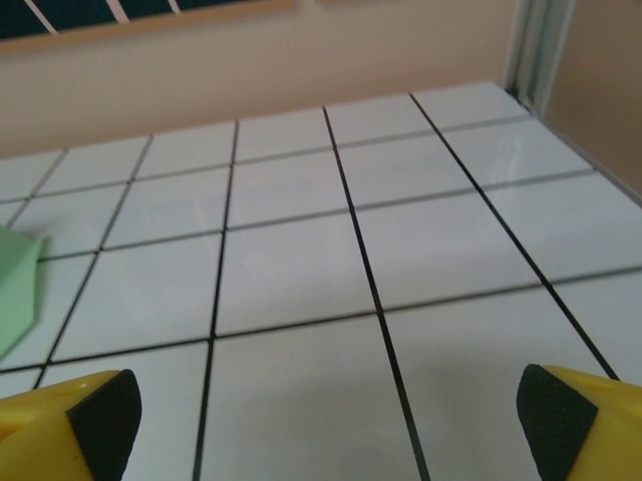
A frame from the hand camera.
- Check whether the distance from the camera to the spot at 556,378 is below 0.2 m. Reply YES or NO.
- YES
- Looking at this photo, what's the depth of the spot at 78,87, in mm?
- That's 431 mm.
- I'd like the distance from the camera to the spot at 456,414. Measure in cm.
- Its depth is about 18.4 cm.
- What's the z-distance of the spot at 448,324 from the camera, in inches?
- Close to 8.7 in.
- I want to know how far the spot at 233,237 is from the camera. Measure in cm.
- 29.9 cm, roughly.
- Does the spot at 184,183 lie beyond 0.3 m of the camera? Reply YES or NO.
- YES
